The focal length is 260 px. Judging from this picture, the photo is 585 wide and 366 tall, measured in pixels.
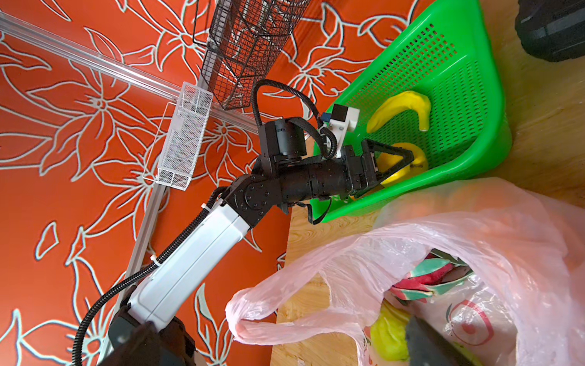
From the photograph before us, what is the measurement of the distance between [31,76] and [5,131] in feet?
0.51

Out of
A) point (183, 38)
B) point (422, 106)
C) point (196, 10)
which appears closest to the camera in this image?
point (422, 106)

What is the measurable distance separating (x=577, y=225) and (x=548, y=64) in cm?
21.0

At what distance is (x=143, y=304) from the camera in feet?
1.04

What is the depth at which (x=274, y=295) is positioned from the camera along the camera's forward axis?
0.22 m

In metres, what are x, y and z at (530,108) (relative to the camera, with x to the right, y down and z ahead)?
(0.295, -0.087, 0.333)

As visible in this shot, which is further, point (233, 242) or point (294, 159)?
point (294, 159)

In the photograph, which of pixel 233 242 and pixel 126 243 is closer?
pixel 233 242

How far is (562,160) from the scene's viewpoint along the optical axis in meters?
0.29

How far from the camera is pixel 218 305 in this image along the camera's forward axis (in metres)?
0.75

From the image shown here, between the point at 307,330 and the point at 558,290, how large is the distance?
0.685ft

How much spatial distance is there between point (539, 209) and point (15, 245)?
94.1 centimetres

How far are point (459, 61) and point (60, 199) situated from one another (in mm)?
920

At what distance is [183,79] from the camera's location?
788 millimetres

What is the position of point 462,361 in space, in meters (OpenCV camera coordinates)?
(0.046, 0.045, 0.071)

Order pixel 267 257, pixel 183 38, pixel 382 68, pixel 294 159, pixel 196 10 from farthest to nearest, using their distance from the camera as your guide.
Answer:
1. pixel 267 257
2. pixel 183 38
3. pixel 196 10
4. pixel 382 68
5. pixel 294 159

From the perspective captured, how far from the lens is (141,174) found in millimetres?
744

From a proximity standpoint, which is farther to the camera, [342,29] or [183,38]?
[183,38]

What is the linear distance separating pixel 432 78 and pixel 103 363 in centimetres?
55.1

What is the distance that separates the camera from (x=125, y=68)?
2.526 feet

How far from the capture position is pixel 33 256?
0.59m

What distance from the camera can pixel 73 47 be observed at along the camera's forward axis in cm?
71.9

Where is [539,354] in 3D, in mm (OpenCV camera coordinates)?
(173, 113, 187)
